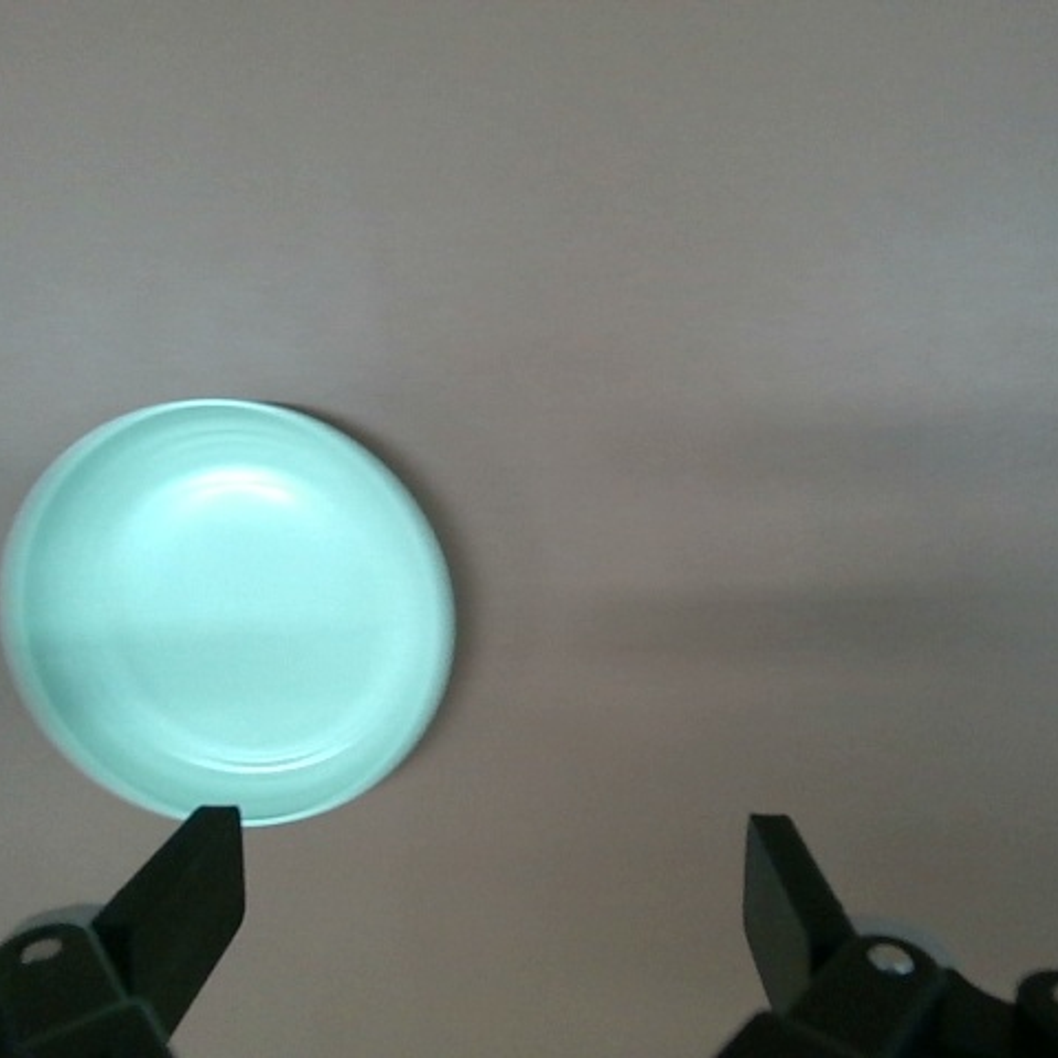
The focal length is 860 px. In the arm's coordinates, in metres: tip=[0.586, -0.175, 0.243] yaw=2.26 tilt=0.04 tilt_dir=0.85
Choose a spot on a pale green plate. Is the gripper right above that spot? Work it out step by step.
Pale green plate: pixel (230, 611)
Where the gripper would land: (524, 602)
Gap right in the picture ≈ -0.141 m
Gap up in the picture ≈ -0.001 m
Picture right, in the arm's axes = (cos(yaw), sin(yaw)) = (cos(2.26), sin(2.26)) = (-0.636, 0.772)
Picture up, in the arm's axes = (-sin(yaw), cos(yaw)) = (-0.772, -0.636)
Move = gap right * picture right + gap up * picture up = -0.141 * (-0.636, 0.772) + (-0.001) * (-0.772, -0.636) = (0.090, -0.108) m
Goal = tip + move = (0.586, -0.175) + (0.090, -0.108) = (0.676, -0.283) m
Distance to move = sqrt(0.090^2 + (-0.108)^2) = 0.141 m
Lined up (within 0.02 m)? 0.141 >= 0.02, so no
